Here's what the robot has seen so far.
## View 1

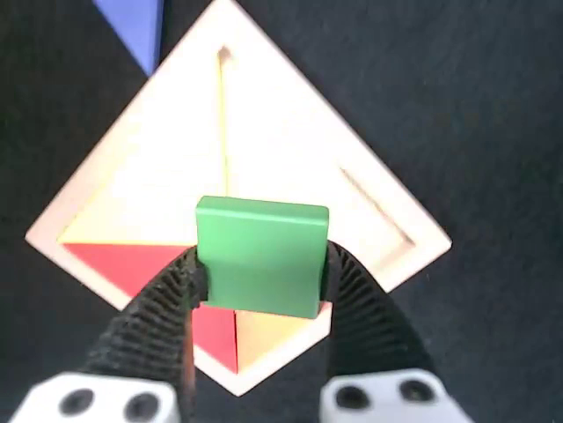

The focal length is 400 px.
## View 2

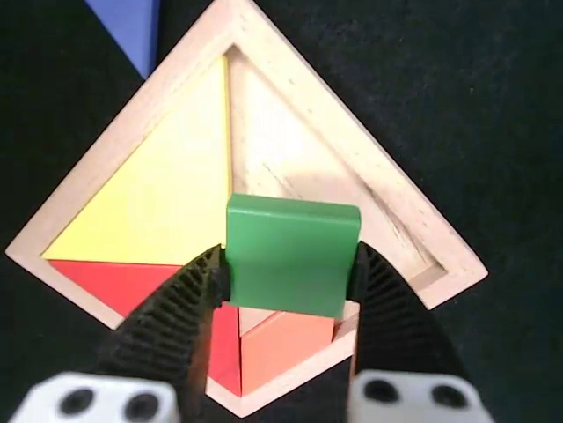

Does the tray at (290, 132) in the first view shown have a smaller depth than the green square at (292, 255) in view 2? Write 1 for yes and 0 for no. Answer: 0
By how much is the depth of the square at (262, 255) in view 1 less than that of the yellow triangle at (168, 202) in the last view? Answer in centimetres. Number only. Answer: 2.1
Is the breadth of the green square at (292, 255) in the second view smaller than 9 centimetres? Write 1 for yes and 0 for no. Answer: 1
